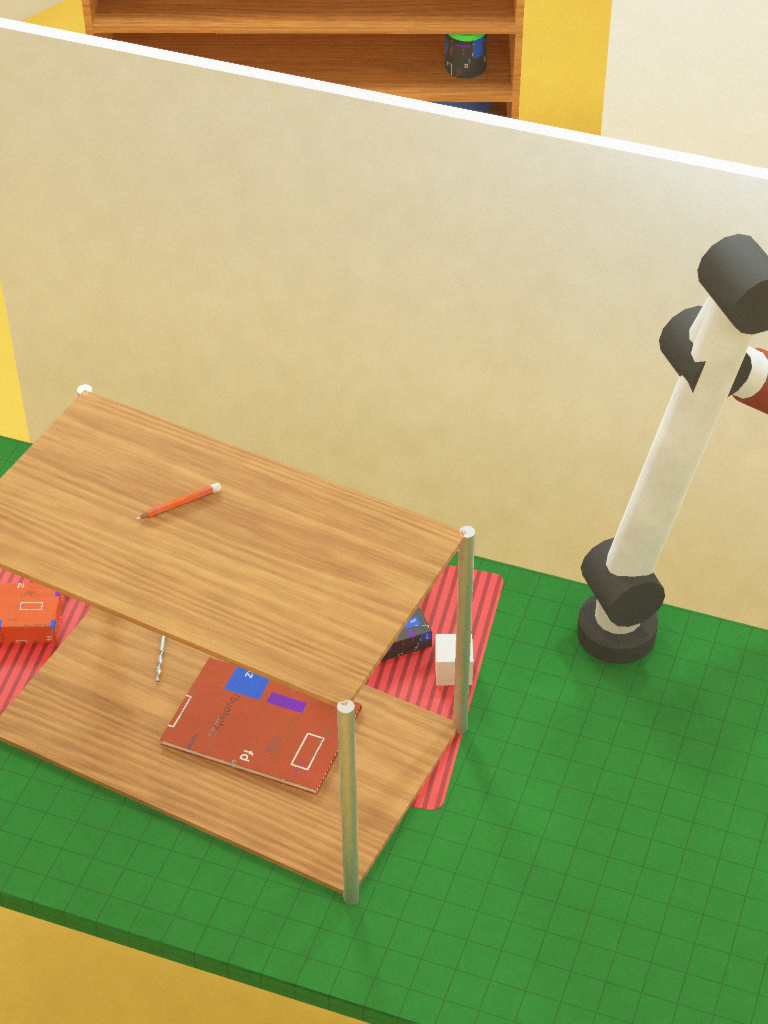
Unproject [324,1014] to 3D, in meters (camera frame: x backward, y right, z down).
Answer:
(-2.904, -0.087, 0.732)

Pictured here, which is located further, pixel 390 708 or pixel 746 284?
pixel 390 708

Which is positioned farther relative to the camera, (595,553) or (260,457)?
(595,553)

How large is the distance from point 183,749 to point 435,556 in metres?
0.416

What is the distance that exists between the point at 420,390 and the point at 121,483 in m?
0.744

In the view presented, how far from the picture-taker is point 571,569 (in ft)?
9.450

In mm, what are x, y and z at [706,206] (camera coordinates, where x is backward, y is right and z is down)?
(-2369, 384, -363)

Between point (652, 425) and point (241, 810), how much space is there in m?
0.819

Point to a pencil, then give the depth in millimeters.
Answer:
[181,501], 2054 millimeters

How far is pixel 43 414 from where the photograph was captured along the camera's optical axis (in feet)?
10.000

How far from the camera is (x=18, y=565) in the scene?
2001 millimetres

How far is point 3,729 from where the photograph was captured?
2251 mm

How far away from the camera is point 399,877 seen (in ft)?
6.950

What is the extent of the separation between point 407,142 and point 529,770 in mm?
792

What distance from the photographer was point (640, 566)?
88.04 inches

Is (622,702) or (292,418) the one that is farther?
(292,418)

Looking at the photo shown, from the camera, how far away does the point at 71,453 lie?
2116mm

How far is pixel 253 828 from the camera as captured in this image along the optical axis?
2154mm
